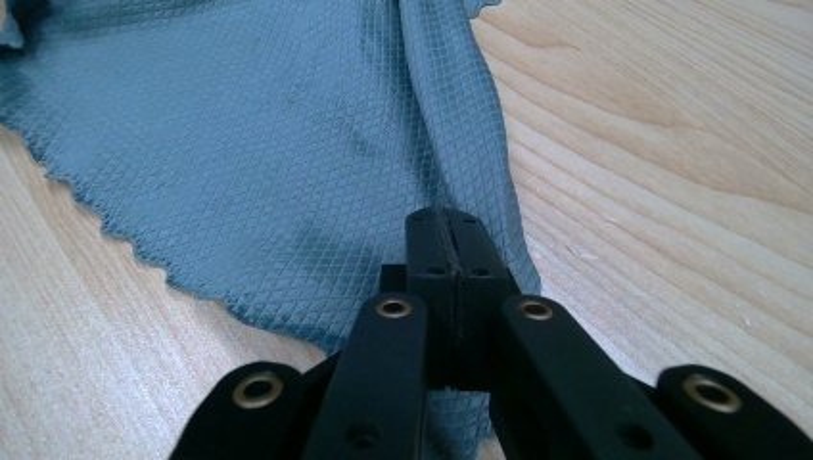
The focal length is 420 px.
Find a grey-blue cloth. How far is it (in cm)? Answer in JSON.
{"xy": [252, 125], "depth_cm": 12.2}
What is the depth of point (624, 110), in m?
0.144
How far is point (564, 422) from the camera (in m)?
0.050
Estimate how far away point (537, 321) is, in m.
0.067
